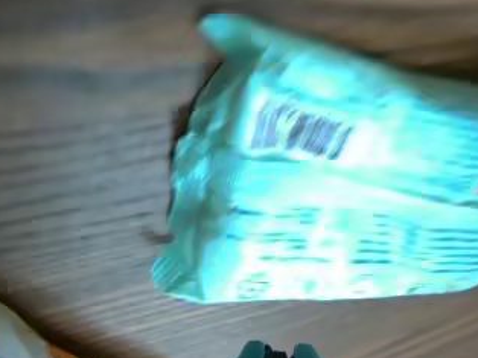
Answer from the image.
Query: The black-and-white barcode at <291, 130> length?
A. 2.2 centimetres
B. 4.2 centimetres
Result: A. 2.2 centimetres
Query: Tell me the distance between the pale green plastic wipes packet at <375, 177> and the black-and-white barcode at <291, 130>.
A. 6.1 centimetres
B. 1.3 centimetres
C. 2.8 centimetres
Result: C. 2.8 centimetres
